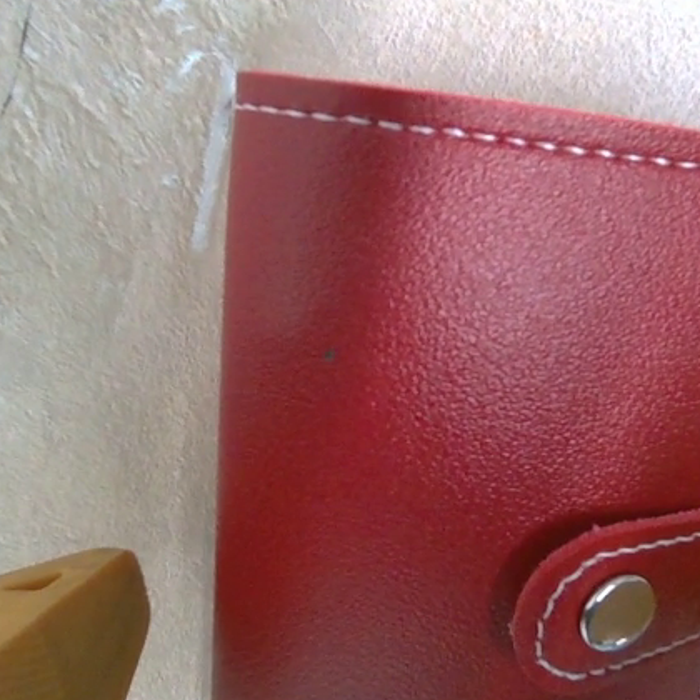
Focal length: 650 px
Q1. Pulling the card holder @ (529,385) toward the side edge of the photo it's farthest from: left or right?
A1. Left.

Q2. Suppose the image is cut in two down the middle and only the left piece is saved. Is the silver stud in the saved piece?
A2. No.

